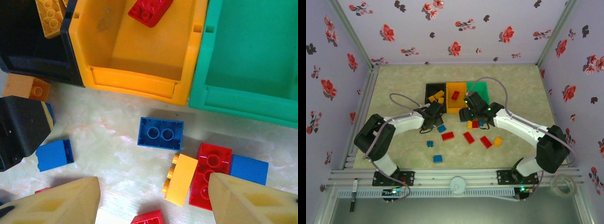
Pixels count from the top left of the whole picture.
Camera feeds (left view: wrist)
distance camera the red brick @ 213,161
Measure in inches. Its depth is about 7.4 in.
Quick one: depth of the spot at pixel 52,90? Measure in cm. It's roughly 25.4 cm from the lens.
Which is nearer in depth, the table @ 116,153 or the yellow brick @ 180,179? The yellow brick sits closer.
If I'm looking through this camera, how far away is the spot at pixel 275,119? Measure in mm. Roughly 171 mm from the viewpoint.
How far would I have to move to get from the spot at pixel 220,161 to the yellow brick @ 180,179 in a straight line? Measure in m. Best guess: 0.046 m.
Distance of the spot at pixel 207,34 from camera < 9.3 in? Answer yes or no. yes
